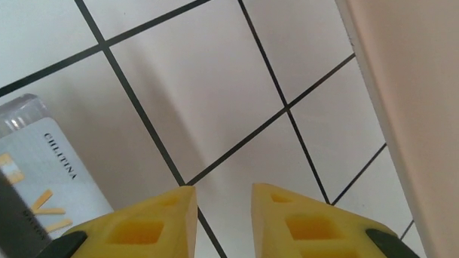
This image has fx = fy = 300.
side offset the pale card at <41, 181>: left by 0.06 metres
